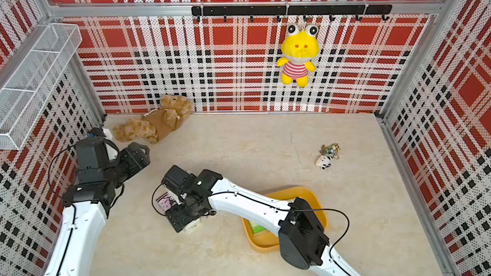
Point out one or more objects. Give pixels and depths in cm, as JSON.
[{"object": "brown teddy bear plush", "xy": [153, 126], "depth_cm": 107.4}, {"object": "fox figure keychain", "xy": [334, 149], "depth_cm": 110.2}, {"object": "white black cow plush", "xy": [324, 162], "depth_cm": 106.3}, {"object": "white wire mesh basket", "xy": [3, 125], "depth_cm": 69.3}, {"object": "black hook rail", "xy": [224, 10], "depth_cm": 89.6}, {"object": "yellow frog plush striped shirt", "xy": [299, 46], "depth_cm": 92.6}]
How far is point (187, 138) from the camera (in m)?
1.175
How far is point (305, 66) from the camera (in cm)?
100.5
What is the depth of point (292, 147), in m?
1.137
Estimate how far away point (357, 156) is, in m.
1.106
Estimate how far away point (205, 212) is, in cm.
85.0
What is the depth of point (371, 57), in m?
1.081
